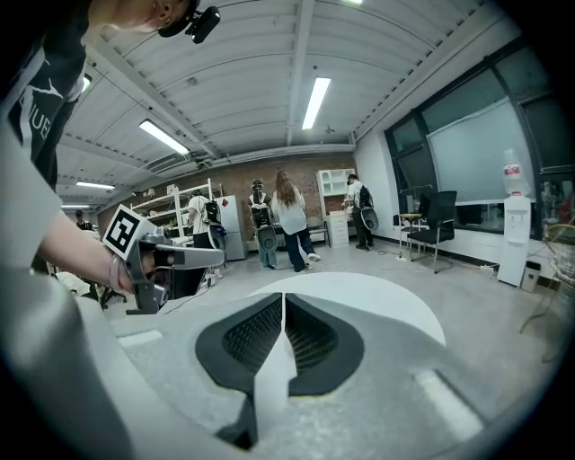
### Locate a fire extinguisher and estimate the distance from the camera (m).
This photo doesn't show any fire extinguisher.

### table visible?
Yep

